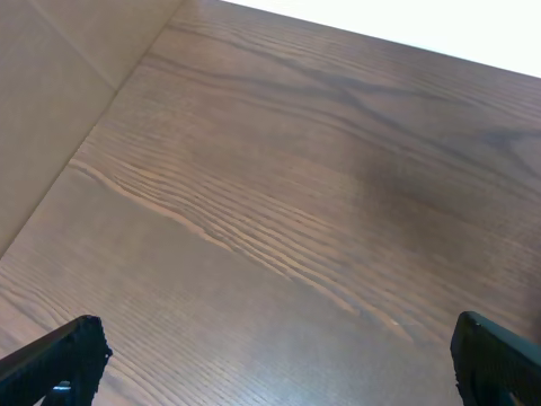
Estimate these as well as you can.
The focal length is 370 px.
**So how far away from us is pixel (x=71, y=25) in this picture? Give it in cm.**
About 46.7 centimeters.

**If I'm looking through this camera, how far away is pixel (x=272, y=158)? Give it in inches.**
About 18.6 inches.

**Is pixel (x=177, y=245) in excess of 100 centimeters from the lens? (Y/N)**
N.

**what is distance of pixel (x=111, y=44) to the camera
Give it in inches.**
About 20.8 inches.

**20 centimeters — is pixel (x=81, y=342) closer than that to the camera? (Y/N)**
Y.

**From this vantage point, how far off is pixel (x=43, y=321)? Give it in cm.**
About 45.4 centimeters.

